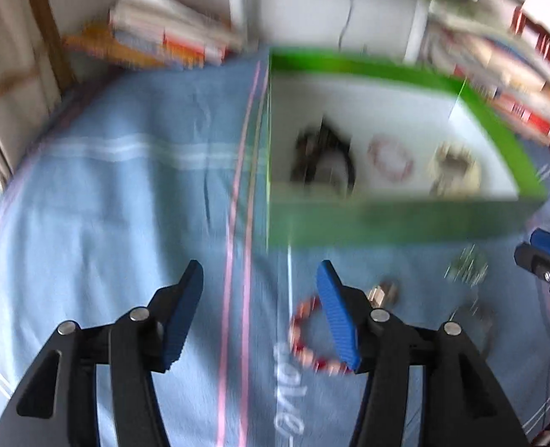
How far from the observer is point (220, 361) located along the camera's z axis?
15.3 centimetres

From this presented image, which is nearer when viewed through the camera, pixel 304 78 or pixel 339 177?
pixel 339 177

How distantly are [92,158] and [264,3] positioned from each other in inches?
16.90

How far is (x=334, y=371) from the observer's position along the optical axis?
15.1 centimetres

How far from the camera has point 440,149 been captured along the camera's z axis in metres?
0.221

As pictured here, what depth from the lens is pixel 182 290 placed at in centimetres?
8.9

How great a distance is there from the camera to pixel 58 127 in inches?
11.12

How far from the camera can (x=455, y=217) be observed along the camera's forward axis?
15.7 cm

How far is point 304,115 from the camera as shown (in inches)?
11.03

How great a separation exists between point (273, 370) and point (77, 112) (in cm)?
44.7

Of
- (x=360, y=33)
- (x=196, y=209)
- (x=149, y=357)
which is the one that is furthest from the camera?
(x=360, y=33)

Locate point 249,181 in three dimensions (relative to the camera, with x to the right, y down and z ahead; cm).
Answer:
(-2.3, -3.8, 23.2)

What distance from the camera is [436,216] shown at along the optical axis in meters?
0.155

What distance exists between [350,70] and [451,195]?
202 mm

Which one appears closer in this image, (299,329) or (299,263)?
(299,329)

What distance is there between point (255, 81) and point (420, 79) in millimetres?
226

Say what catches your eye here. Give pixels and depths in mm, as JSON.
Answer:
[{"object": "table", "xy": [124, 206], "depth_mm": 214}, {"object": "gold charm", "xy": [382, 295], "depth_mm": 170}]

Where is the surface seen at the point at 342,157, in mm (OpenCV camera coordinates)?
(65, -63, 237)
